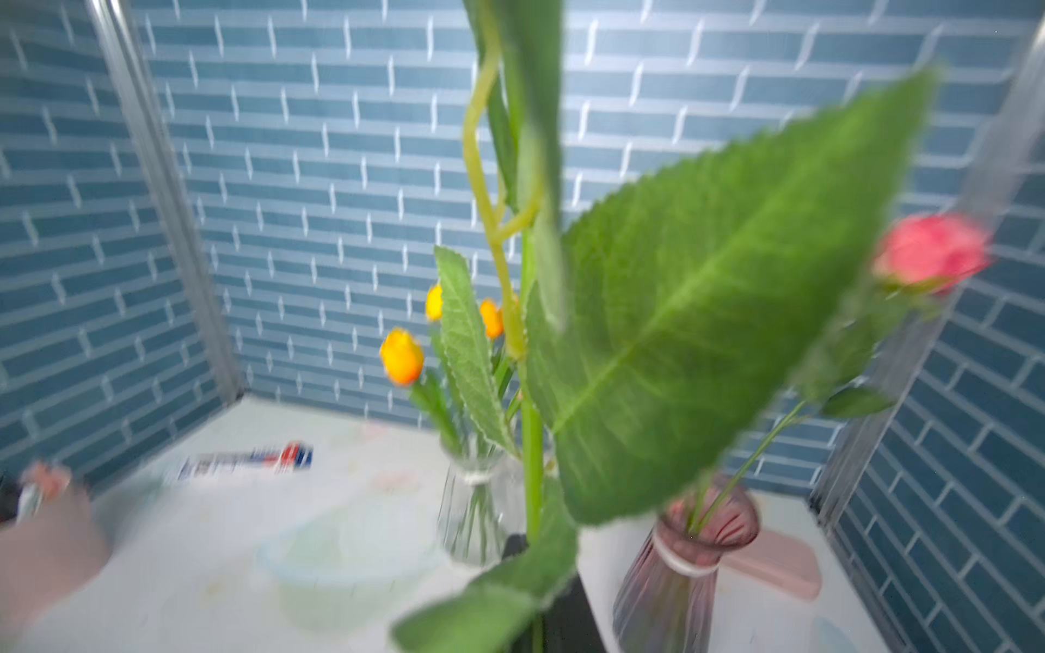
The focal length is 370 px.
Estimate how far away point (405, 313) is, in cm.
69.5
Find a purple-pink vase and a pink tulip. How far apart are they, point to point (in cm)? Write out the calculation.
Purple-pink vase: pixel (665, 599), depth ~ 36.5 cm
Pink tulip: pixel (934, 248), depth ~ 28.8 cm
Offset across the image ~ 35.9 cm
Depth offset = 36.5 - 28.8 = 7.7 cm
Straight-line distance = sqrt(offset across the image**2 + depth offset**2) = sqrt(35.9**2 + 7.7**2) = 36.7 cm
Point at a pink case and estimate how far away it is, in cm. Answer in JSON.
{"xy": [778, 559], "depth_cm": 52.3}
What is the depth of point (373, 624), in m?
0.439
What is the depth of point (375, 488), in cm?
61.6
